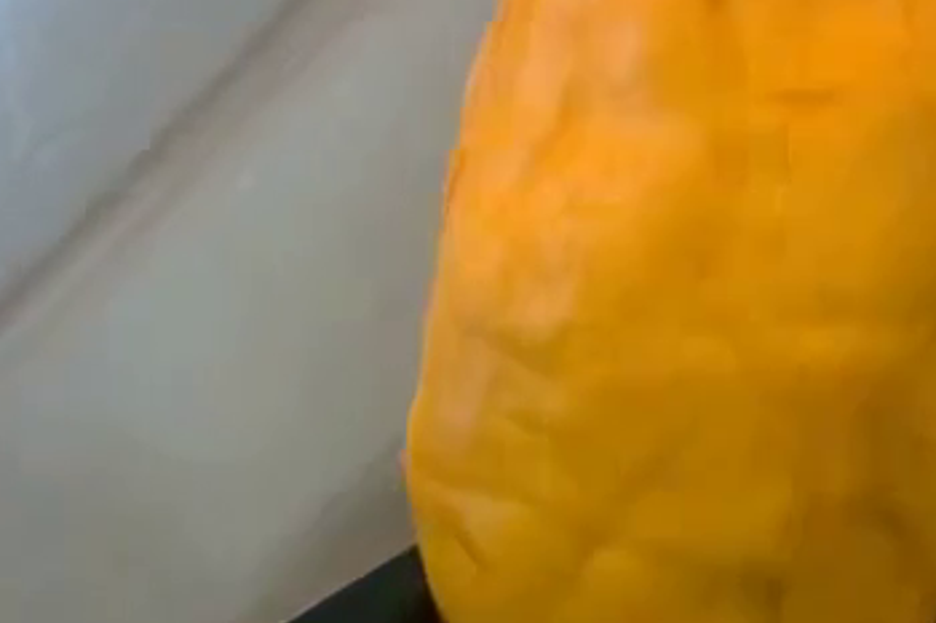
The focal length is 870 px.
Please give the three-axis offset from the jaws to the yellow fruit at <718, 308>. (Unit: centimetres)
0.0 cm right, 4.1 cm up, 3.1 cm back
